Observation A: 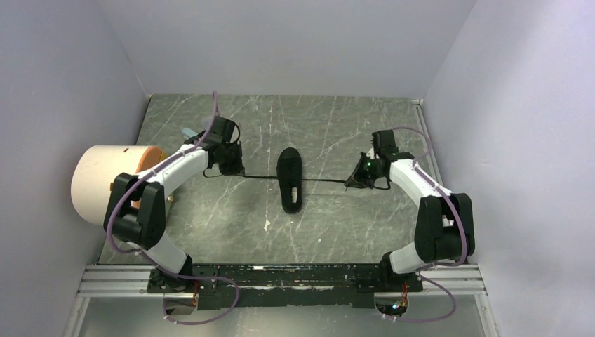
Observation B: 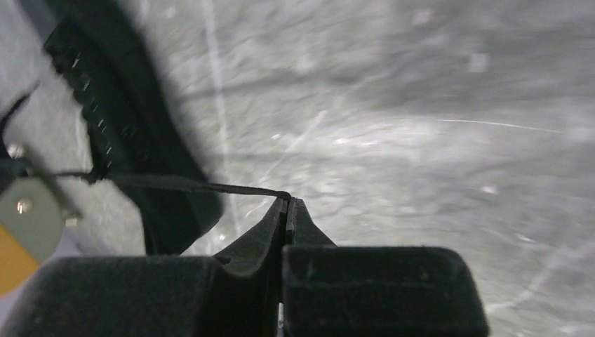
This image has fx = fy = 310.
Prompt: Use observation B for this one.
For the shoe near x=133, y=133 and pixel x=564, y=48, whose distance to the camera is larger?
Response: The shoe near x=133, y=133.

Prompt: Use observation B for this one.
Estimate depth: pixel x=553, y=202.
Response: 14.7 cm.

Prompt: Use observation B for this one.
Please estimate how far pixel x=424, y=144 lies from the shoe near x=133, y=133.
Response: 21.8 cm.

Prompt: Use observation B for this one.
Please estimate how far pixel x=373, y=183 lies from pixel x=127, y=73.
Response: 20.0 cm.

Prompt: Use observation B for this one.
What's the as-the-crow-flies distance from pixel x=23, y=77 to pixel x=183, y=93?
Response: 28.9 cm.

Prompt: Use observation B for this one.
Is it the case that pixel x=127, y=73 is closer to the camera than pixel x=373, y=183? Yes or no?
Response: No.

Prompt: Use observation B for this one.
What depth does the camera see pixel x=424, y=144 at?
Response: 16.4 cm.

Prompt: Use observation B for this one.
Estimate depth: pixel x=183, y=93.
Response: 23.9 cm.

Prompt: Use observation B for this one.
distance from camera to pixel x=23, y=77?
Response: 37.2 cm.

